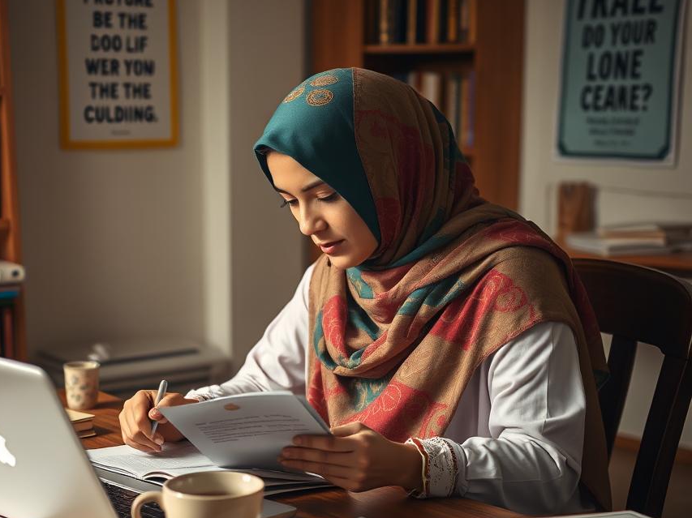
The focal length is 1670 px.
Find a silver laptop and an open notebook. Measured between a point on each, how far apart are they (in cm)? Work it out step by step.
Silver laptop: pixel (21, 445), depth ≈ 159.9 cm
Open notebook: pixel (189, 464), depth ≈ 186.9 cm
Difference across the image ≈ 15.3 cm
Depth difference = 186.9 − 159.9 = 27.0 cm
Distance = √(difference across the image² + depth difference²) = √(15.3² + 27.0²) = 31.0 cm
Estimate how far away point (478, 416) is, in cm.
203.3
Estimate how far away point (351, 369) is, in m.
2.088
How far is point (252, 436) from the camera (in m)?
1.753
